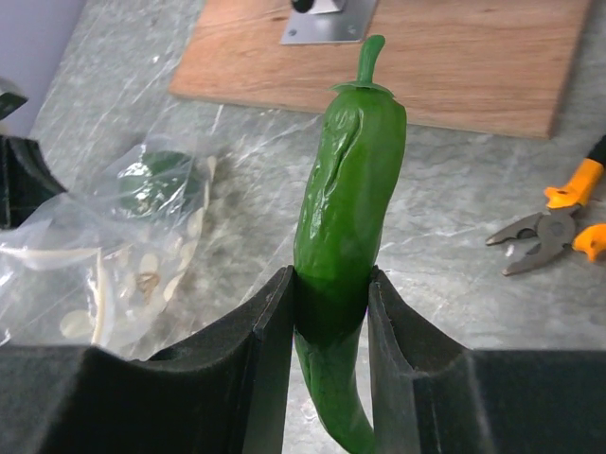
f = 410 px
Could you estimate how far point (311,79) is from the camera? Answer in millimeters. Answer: I'd say 382 mm.
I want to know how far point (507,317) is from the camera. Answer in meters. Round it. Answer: 0.24 m, roughly.
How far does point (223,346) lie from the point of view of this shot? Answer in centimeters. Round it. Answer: Roughly 8 cm.
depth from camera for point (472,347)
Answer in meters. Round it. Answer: Around 0.25 m.
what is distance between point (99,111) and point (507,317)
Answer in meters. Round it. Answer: Around 0.64 m, point to point.
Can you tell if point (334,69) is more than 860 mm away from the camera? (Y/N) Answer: N
